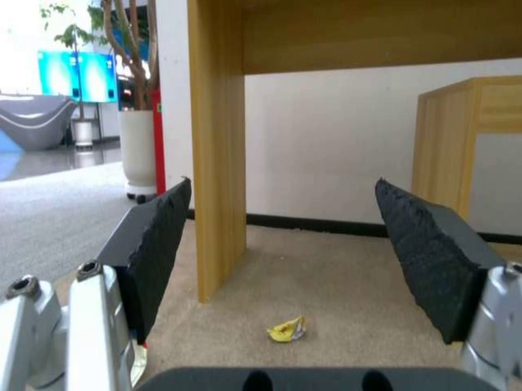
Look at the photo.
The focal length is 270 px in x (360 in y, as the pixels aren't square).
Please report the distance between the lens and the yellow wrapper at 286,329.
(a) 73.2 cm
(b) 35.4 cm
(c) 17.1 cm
a

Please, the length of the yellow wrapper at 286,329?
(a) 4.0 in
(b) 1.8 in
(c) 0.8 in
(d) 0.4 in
a

